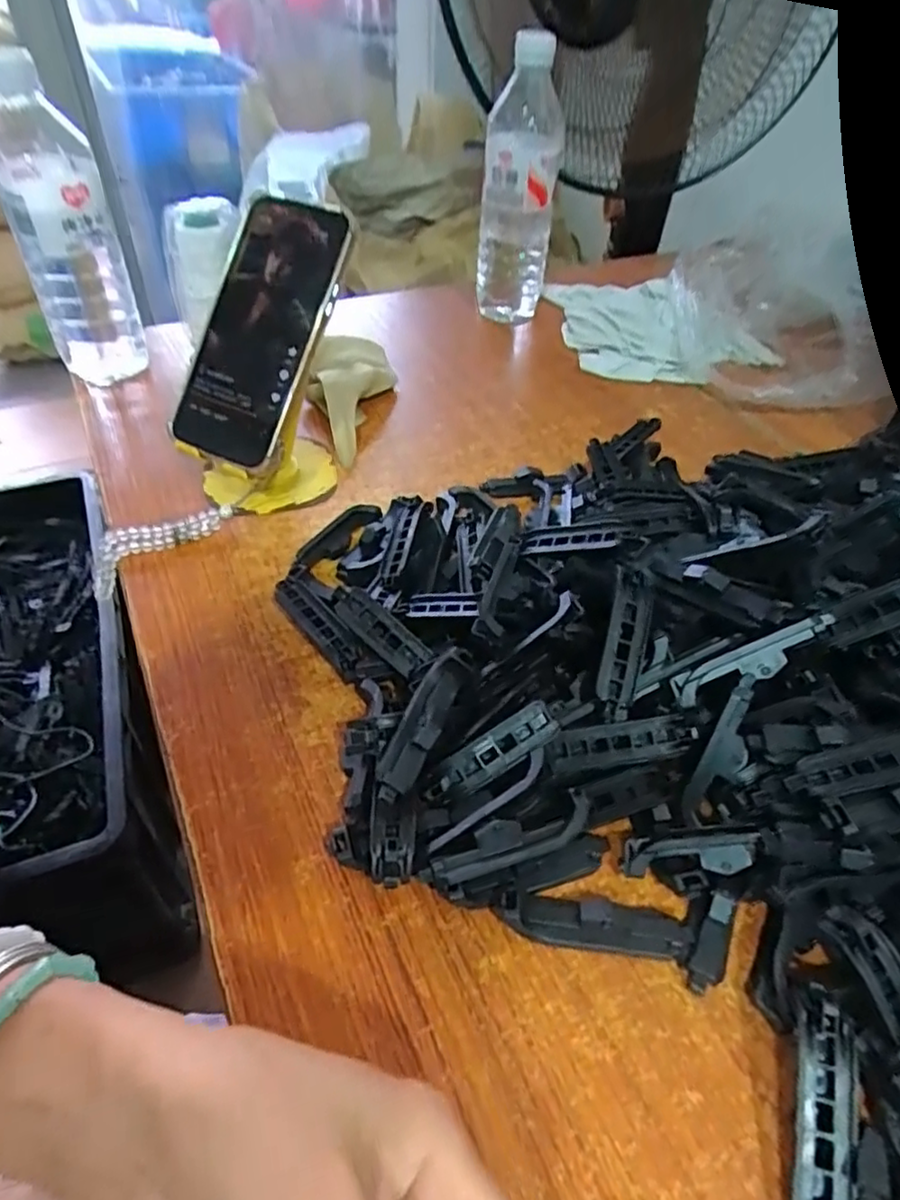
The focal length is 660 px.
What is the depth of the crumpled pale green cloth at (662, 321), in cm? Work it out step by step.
Edges: (544, 291), (779, 363)
True size across the line of sight ≈ 25.0 cm
Size in pixels = √((779 - 544)² + (363 - 291)²) = 246 px
Depth = focal length · true size / size in pixels = 660 · 25.0 / 246 = 67.1 cm
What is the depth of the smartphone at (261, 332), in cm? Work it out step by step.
Edges: (310, 203), (218, 460)
True size across the line of sight ≈ 17.1 cm
Size in pixels = √((310 - 218)² + (460 - 203)²) = 273 px
Depth = focal length · true size / size in pixels = 660 · 17.1 / 273 = 41.3 cm
